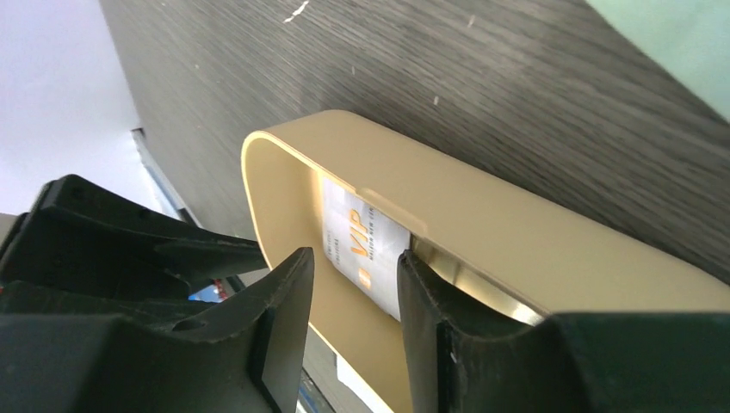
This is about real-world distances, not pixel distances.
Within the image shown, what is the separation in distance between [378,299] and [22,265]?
0.539ft

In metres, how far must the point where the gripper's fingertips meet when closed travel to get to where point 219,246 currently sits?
0.100

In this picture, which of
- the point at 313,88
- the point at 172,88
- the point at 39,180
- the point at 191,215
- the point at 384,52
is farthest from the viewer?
the point at 39,180

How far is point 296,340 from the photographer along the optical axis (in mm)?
109

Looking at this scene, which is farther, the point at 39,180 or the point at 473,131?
the point at 39,180

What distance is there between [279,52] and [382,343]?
0.498ft

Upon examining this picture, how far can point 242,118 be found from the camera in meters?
0.259

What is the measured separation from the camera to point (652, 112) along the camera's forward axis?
0.081m

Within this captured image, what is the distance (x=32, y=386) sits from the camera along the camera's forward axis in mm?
30

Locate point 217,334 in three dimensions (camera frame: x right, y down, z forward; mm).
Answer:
(-25, 22, 66)

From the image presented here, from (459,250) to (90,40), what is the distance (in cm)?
68.0

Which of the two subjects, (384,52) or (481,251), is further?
(384,52)

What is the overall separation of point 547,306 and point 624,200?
0.129 feet

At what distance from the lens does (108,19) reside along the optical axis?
460mm

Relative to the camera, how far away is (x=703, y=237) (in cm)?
8.3

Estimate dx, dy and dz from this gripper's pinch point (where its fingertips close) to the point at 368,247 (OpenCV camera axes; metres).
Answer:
(0.007, -0.002, 0.015)

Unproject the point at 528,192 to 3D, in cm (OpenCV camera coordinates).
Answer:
(4.9, -0.6, 10.9)

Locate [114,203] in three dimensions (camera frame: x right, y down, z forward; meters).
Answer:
(-0.133, -0.004, 0.199)

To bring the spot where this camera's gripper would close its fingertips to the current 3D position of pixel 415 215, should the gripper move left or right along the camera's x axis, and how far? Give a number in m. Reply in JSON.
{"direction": "right", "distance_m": 0.017}

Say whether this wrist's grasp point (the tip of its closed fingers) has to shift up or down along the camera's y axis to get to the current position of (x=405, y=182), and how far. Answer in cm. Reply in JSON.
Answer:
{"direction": "up", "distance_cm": 2.6}

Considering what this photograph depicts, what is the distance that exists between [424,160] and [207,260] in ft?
0.515

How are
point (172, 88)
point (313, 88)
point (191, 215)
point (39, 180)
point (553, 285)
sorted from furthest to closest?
point (39, 180), point (191, 215), point (172, 88), point (313, 88), point (553, 285)

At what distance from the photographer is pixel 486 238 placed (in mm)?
91

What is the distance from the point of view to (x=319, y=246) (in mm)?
199

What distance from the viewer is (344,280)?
0.196 m

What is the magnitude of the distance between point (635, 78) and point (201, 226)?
1.817 feet
